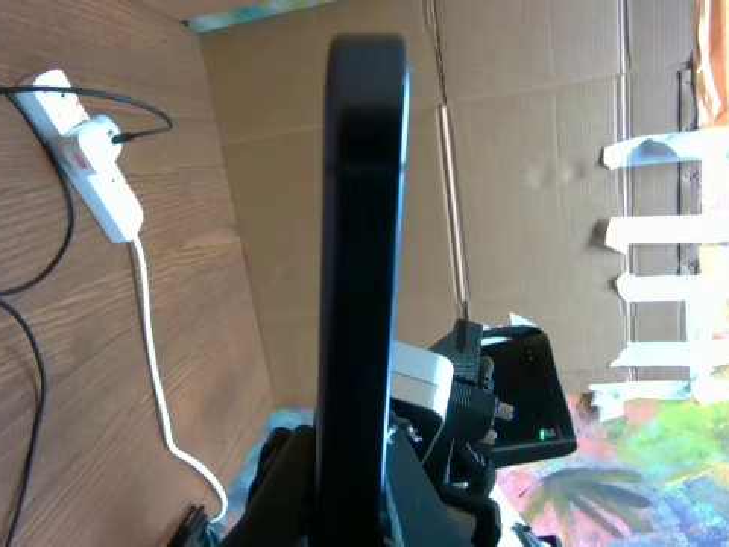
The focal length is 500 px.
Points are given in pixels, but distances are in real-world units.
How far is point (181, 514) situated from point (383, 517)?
0.736m

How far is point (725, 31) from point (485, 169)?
1.409ft

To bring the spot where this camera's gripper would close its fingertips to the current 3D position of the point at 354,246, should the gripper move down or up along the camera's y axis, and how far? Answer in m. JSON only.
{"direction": "up", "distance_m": 0.037}

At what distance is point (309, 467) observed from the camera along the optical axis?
0.249 ft

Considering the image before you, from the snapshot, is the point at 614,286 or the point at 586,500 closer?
the point at 614,286

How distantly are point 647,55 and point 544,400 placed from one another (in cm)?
85.1

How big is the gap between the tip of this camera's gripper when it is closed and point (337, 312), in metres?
0.045

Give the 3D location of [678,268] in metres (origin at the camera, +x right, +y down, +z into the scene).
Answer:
(0.580, -0.010, 0.957)

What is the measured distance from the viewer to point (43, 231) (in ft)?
1.605

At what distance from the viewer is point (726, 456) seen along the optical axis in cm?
104.7

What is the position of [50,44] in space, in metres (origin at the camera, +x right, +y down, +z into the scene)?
(-0.356, -0.260, 0.530)

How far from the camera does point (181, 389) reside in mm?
723

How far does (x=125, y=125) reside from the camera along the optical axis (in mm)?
659

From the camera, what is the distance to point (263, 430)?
3.375 ft

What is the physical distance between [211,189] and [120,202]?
334mm

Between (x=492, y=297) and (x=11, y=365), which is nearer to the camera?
(x=11, y=365)

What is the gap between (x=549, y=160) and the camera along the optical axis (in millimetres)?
928

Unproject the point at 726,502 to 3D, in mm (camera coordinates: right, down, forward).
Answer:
(748, 474, 1074)

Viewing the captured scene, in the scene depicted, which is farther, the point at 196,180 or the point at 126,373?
the point at 196,180

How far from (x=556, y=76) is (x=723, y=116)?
286mm

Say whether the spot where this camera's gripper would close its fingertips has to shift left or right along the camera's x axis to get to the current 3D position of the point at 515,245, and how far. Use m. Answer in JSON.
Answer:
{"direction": "right", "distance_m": 0.297}

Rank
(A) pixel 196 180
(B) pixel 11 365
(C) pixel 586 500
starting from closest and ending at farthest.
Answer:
(B) pixel 11 365 < (A) pixel 196 180 < (C) pixel 586 500

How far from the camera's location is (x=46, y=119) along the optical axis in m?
0.481

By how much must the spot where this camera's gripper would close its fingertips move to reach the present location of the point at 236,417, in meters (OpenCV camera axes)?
(-0.231, 0.233, 0.806)

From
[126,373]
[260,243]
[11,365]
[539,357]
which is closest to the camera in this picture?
[539,357]

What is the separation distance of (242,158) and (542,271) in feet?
2.086

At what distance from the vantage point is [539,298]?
3.269ft
